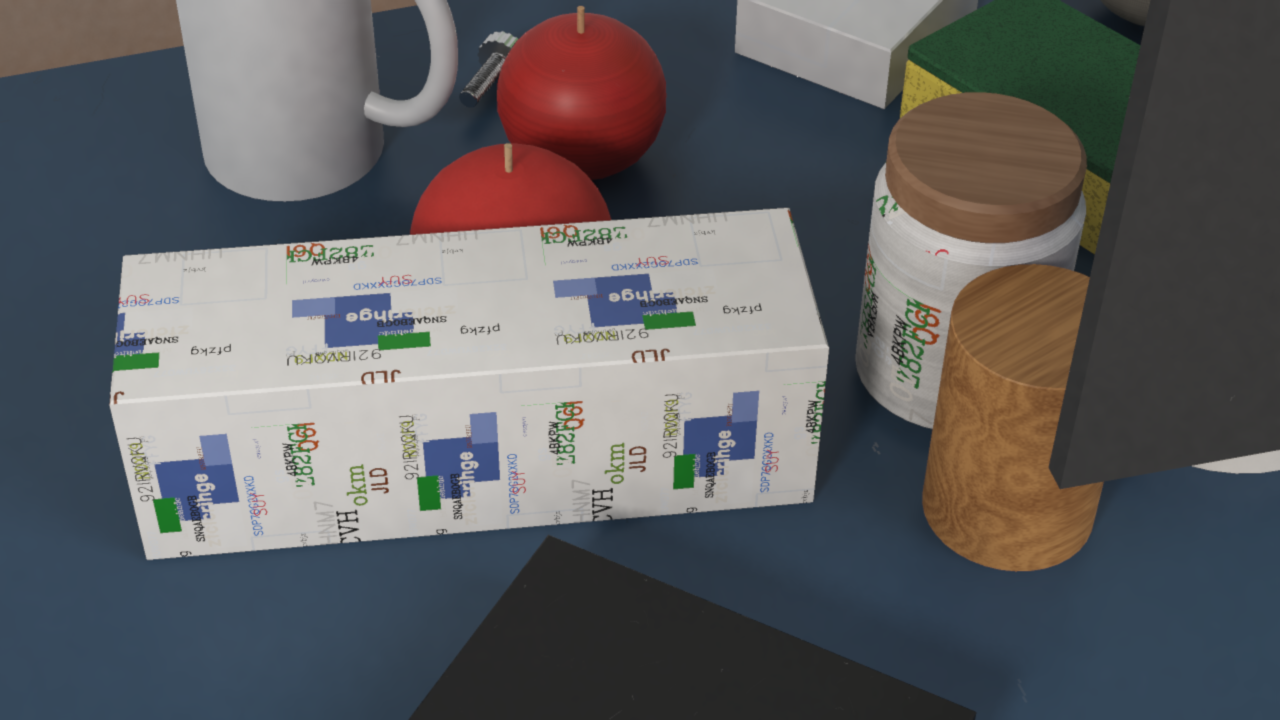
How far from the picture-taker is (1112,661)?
60.1 cm

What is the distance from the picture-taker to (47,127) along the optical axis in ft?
2.578

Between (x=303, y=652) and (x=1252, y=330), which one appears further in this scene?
(x=303, y=652)

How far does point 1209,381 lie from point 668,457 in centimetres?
17.7

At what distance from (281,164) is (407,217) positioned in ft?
0.164

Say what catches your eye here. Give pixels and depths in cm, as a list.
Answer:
- box [466, 381]: 58.9 cm
- jar [958, 228]: 60.8 cm

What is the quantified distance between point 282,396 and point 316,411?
0.012 meters

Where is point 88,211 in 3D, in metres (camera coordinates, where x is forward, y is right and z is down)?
(0.749, -0.205, -0.055)

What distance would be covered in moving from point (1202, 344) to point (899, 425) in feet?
0.591

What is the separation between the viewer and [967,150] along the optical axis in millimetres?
620

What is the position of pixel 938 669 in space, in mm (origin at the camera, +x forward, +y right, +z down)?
(598, 89, 92)

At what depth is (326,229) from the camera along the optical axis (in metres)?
0.743

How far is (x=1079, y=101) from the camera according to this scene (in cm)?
73.8

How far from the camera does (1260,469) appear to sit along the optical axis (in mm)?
657

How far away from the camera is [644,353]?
1.952 ft

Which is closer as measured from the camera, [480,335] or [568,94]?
[480,335]

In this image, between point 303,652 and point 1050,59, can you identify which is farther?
point 1050,59

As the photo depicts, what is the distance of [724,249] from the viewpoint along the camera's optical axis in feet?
2.066
